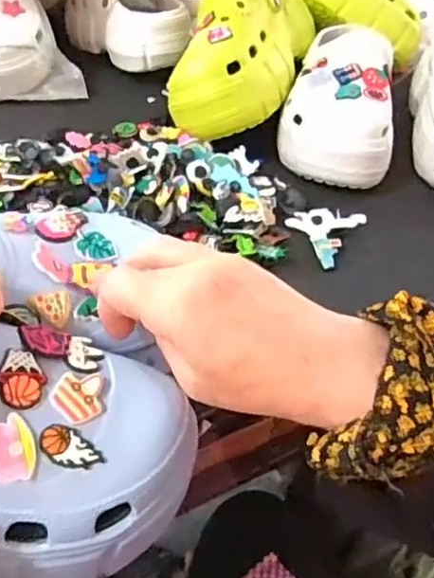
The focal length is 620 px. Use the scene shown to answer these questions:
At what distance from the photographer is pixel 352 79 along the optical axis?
0.593 m

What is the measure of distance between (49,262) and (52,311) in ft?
0.101

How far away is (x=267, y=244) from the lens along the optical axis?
51.1cm

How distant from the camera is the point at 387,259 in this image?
1.874 feet

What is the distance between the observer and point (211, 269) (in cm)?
29.0

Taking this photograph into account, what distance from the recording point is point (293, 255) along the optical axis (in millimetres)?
533

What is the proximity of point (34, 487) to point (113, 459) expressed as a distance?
0.036 meters

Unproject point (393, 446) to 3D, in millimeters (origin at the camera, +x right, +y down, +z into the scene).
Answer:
(71, 63, 257)

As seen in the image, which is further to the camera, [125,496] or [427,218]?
[427,218]

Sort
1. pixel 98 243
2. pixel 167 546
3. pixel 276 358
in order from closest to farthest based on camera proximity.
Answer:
pixel 276 358 < pixel 98 243 < pixel 167 546

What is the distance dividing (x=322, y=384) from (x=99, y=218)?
190 mm

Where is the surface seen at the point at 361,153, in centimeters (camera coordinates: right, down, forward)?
(13.2, -12.4, 56.4)

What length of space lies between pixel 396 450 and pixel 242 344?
0.249 ft

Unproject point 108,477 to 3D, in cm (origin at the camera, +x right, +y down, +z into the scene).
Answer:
(-5.0, 8.5, 28.9)

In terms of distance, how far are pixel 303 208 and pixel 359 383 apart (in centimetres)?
31.1

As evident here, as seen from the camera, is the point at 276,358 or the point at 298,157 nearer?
the point at 276,358

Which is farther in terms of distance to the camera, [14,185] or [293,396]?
[14,185]

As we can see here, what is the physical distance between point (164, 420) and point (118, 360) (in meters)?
0.039

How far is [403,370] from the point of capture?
26.7cm

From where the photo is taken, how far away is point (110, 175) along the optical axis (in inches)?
21.17

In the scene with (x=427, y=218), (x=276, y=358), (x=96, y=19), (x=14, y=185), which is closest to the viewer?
(x=276, y=358)

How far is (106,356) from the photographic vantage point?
32.1 cm

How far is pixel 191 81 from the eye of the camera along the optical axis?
0.585m
